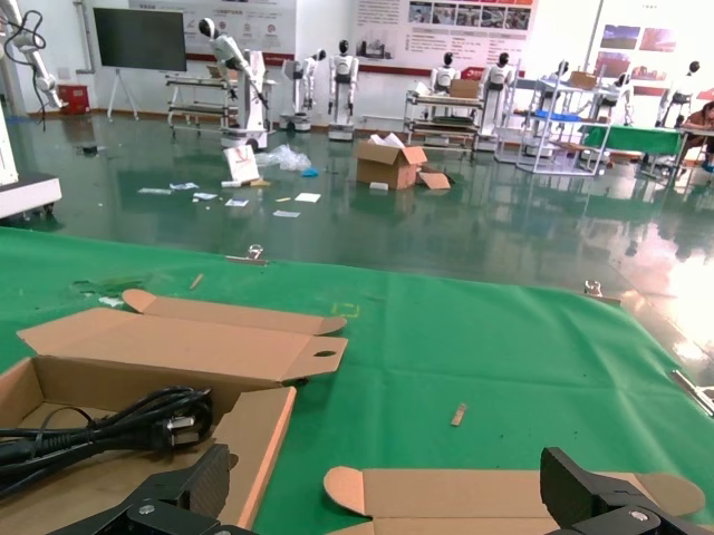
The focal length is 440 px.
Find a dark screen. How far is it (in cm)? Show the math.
Pixel: (140, 38)
Edges: (97, 37), (185, 42)
Size in the image = sqrt((185 - 97)^2 + (42 - 37)^2) = 88 px
Physical size ≈ 97.5 cm
Depth = focal length * physical size / size in the image = 440 * 97.5 / 88 = 487.5 cm
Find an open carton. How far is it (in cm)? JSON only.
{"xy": [389, 166], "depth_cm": 372.0}
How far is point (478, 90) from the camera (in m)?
4.526
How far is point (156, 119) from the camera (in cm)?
508.4
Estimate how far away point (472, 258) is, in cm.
260.6
